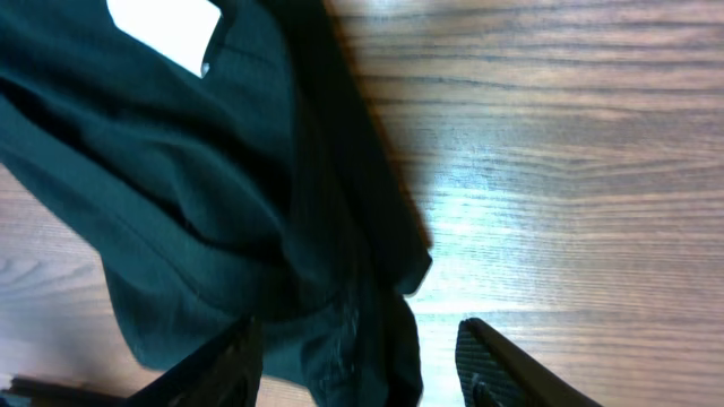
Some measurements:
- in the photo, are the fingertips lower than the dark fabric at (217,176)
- Yes.
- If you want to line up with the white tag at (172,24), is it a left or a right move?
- From what I can see, left.
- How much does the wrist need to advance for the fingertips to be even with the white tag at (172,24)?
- 0.094 metres from the fingertips.
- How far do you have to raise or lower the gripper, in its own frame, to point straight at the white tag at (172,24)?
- The gripper should go 0.076 metres up.
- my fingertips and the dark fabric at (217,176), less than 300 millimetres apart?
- yes
